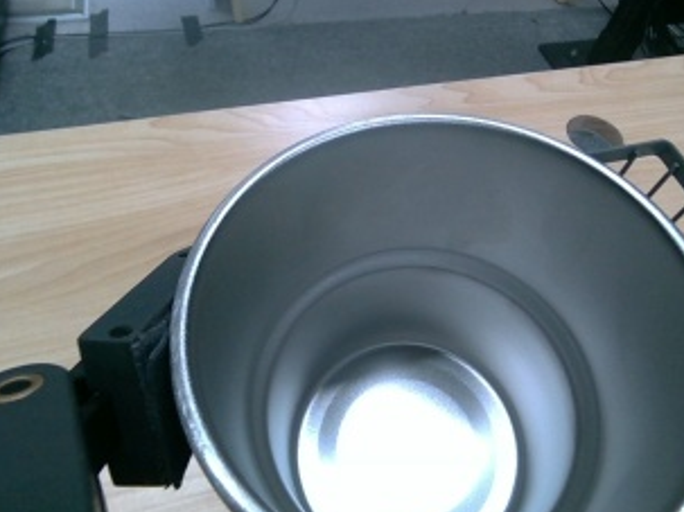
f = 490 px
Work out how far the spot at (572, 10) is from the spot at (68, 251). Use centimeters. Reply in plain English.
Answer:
It comes to 186.3cm.
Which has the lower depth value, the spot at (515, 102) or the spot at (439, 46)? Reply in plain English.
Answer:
It's the spot at (515, 102).
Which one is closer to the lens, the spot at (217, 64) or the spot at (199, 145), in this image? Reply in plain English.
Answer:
It's the spot at (199, 145).
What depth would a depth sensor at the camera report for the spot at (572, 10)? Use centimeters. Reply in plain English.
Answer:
Close to 164.5cm.
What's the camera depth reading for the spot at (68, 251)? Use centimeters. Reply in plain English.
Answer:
It's roughly 30.7cm from the lens.
